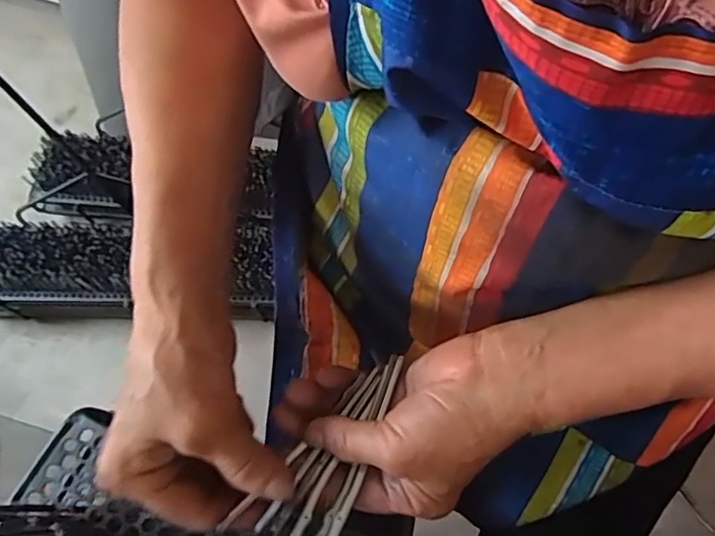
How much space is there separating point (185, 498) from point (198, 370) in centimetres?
6.6

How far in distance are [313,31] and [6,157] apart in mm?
1200

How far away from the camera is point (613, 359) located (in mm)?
253

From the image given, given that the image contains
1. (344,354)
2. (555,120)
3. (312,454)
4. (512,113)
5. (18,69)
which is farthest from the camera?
(18,69)

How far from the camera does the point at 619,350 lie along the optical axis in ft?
0.83

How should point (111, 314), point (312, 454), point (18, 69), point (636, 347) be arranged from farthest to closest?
point (18, 69), point (111, 314), point (312, 454), point (636, 347)

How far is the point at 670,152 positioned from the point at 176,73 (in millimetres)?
256

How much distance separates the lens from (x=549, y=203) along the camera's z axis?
25.0cm

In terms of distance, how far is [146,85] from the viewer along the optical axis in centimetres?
33.1

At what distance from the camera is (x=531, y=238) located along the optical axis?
10.51 inches

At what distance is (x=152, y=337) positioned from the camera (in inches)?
11.28

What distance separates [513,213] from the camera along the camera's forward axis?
264mm

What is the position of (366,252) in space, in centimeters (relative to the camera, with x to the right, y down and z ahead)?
(0.8, -0.9, 35.2)

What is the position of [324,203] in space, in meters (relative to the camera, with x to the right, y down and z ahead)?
(-0.019, -0.041, 0.388)

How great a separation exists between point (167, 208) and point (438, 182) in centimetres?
13.8

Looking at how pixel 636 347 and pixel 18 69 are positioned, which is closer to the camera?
pixel 636 347

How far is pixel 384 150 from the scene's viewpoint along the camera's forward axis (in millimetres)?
295

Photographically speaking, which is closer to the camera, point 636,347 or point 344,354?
point 636,347

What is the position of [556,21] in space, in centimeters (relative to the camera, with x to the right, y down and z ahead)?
(5.4, -6.6, 15.2)

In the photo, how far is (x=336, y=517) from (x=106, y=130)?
1.00 metres

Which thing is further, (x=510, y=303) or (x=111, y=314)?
(x=111, y=314)

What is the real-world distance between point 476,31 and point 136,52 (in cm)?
21.2

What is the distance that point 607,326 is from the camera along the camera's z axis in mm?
265
